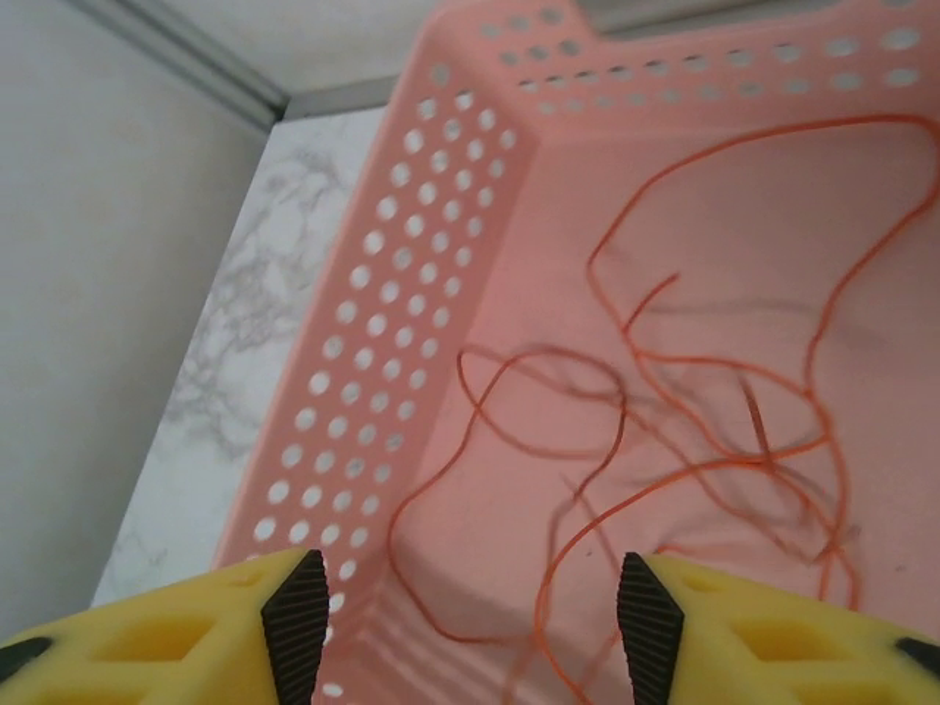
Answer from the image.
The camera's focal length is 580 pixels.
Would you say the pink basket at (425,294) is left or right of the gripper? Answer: From the hand's current position, the pink basket at (425,294) is to the left.
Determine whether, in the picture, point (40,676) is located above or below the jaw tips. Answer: In the picture, point (40,676) is below the jaw tips.
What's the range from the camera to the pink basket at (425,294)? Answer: Looking through the camera, the pink basket at (425,294) is about 252 mm away.
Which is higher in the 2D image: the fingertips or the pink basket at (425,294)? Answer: The pink basket at (425,294) is higher in the 2D image.
